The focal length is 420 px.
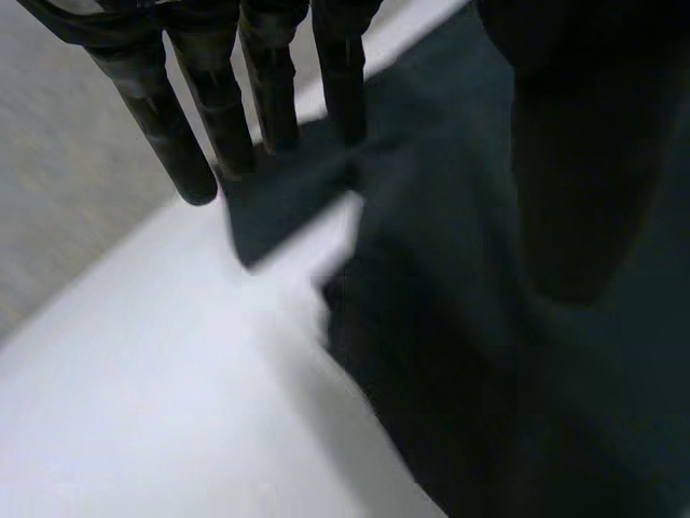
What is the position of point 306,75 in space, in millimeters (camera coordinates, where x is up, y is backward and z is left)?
(329, -740, 69)

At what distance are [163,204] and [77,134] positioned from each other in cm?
15.2

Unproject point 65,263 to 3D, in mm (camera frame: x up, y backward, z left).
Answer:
(-2, -642, 430)

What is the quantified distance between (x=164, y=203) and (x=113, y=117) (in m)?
0.145

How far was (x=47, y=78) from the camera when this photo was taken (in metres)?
0.566

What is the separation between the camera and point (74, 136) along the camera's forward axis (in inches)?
23.64

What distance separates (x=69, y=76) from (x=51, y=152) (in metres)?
0.109

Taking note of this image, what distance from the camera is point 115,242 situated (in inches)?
26.32

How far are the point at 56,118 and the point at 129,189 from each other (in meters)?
0.131

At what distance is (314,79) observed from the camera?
0.749 m

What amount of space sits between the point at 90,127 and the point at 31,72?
0.089 m

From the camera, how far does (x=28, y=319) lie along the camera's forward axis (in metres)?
0.637

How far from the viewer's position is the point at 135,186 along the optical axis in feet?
2.161

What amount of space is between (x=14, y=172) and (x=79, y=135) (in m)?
0.097

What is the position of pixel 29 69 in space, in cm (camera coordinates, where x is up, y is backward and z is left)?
(25.5, -55.4, 41.8)

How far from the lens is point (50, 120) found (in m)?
0.581

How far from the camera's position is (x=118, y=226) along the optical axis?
2.176 feet

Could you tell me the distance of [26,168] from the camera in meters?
0.584
